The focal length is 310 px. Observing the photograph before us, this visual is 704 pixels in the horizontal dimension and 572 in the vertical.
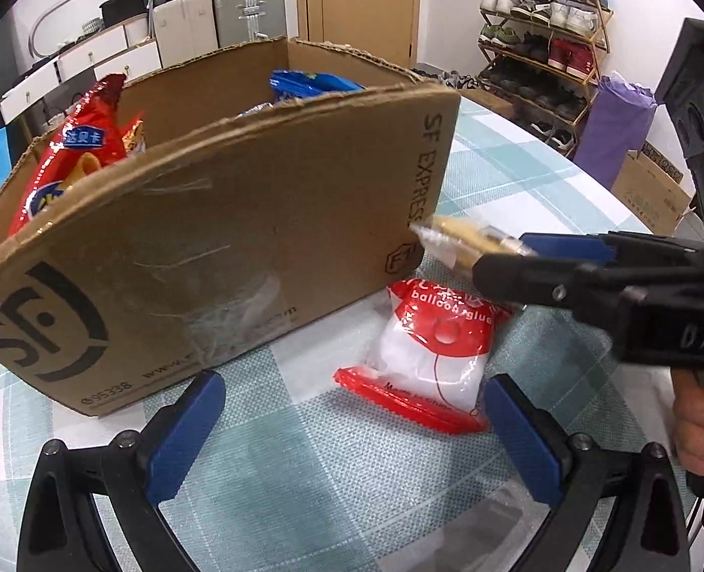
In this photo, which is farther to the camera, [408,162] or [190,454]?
[408,162]

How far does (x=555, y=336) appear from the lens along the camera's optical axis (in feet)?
0.482

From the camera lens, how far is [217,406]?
3.87 inches

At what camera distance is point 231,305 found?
11.1 cm

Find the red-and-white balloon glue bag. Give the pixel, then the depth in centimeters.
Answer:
[427, 356], 11.4 centimeters

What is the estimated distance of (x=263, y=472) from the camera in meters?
0.110

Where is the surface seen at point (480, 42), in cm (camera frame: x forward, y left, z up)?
(129.6, -75.1, 143.5)

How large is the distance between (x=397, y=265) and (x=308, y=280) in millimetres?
49

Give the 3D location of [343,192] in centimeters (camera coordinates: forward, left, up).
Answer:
(9.9, 0.3, 3.1)

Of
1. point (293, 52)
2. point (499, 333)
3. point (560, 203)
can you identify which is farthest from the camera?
point (560, 203)

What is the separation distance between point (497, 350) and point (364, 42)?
2.703 meters

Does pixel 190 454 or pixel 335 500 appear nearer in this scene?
pixel 190 454

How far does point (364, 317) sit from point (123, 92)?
216 mm

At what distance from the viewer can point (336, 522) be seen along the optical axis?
97 millimetres

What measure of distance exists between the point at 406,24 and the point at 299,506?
3006 mm

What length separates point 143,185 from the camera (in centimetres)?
6.1

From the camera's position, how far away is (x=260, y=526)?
0.310 ft

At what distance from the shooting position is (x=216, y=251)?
8.9 cm
